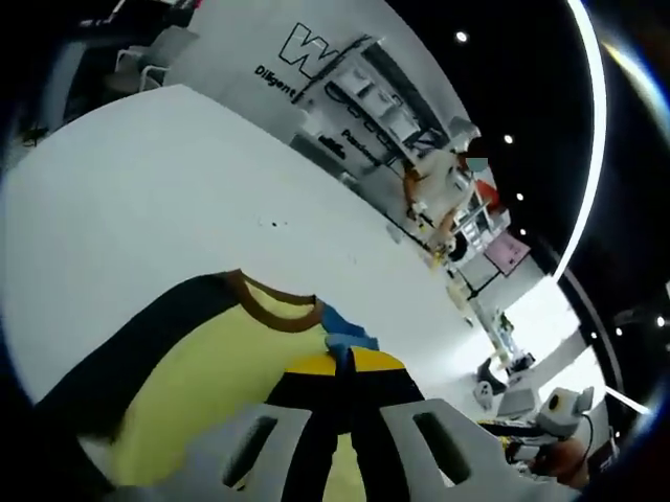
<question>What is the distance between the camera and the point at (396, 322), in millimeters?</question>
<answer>about 464 millimeters</answer>
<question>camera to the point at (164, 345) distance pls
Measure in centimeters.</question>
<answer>about 12.5 centimeters</answer>
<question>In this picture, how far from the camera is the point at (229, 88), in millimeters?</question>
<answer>about 680 millimeters</answer>
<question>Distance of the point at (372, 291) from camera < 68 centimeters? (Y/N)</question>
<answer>Y</answer>
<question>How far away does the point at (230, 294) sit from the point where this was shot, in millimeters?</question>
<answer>about 216 millimeters</answer>
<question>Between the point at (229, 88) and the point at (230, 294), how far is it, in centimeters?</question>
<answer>about 95.3 centimeters</answer>
